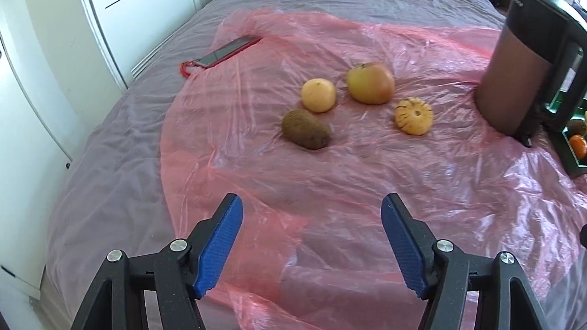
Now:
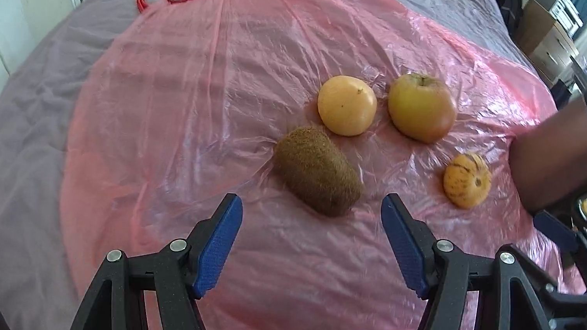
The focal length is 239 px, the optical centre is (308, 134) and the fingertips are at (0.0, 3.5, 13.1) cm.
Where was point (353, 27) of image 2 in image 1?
[319, 51]
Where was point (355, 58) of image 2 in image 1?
[322, 69]
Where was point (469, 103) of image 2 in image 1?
[416, 70]
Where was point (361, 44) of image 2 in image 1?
[326, 60]
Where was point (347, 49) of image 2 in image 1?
[317, 65]
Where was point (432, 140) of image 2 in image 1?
[383, 101]
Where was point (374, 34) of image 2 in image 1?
[334, 51]
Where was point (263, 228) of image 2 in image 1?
[277, 161]
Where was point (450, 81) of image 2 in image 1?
[399, 61]
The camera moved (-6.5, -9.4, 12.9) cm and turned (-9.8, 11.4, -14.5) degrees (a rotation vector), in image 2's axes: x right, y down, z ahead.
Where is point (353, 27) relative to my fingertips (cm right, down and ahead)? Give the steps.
In image 1: (319, 51)
Lens distortion: small
Without the rotation = (319, 51) rotated by (9.8, -11.4, 14.5) degrees = (298, 2)
Disparity in x = 298 - 353 = -55 px
Pixels from centre = 298 - 308 = -10 px
Depth = (focal length × move right - pixels from centre × move ahead) / disparity = (239 × (-6.5) - (-10) × 12.9) / (-55) = (-1553.5 - (-129)) / (-55) = -1424.5 / (-55) = 25.9 cm
Right of the camera ≈ 5.2 cm
Down from the camera ≈ -12.7 cm
Offset = (right, down, depth) - fingertips = (5.2, -12.7, 25.9) - (0.0, 3.5, 13.1) = (5.2, -16.2, 12.8) cm
Would the fingertips close on that exact spot? no
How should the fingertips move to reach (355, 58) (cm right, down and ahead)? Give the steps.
In image 1: (322, 69)
Lens distortion: small
Without the rotation = (322, 69) rotated by (9.8, -11.4, 14.5) degrees = (296, 23)
Disparity in x = 296 - 355 = -59 px
Pixels from centre = 296 - 308 = -12 px
Depth = (focal length × move right - pixels from centre × move ahead) / disparity = (239 × (-6.5) - (-12) × 12.9) / (-59) = (-1553.5 - (-154.8)) / (-59) = -1398.7 / (-59) = 23.7 cm
Right of the camera ≈ 4.8 cm
Down from the camera ≈ -7.9 cm
Offset = (right, down, depth) - fingertips = (4.8, -7.9, 23.7) - (0.0, 3.5, 13.1) = (4.8, -11.4, 10.6) cm
Would the fingertips close on that exact spot? no
